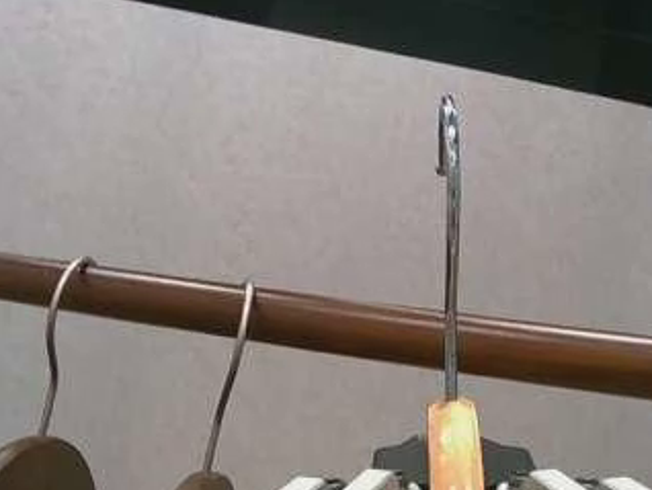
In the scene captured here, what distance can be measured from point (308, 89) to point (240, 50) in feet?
0.633

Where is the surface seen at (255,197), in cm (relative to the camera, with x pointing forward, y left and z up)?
(200.5, 16.9, 11.5)

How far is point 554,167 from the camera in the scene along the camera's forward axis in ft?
6.685

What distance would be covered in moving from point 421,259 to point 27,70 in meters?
1.056

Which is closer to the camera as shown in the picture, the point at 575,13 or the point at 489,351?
the point at 489,351

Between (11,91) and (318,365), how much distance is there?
3.251ft

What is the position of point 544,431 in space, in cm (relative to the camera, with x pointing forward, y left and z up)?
(188.1, -52.8, -45.1)

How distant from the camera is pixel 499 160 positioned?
80.10 inches

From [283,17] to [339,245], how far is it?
11.823ft

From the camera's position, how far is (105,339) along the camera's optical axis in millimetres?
1930

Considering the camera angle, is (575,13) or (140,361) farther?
(575,13)

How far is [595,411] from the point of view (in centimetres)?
190.4

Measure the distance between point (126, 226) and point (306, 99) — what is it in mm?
539

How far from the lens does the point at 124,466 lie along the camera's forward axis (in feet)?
6.154

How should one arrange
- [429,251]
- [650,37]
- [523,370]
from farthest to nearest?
[650,37], [429,251], [523,370]

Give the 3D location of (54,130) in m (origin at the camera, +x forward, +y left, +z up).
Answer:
(2.012, 0.647, 0.275)

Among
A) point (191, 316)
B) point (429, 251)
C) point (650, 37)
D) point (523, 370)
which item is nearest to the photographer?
point (523, 370)

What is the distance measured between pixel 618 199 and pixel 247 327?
1.877 m

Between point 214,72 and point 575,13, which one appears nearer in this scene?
point 214,72

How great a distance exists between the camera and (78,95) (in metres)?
2.025

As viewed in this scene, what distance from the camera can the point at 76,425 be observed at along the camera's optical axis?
1896 millimetres

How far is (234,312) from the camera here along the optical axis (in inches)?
13.35

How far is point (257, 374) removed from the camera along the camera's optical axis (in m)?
1.906
